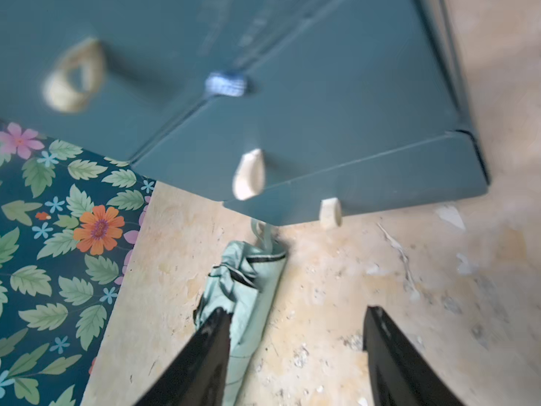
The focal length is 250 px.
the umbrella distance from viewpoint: 212 mm.
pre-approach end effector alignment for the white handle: Left: 19 mm / up: 37 mm.
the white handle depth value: 120 mm.
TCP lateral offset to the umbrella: Left: 33 mm.
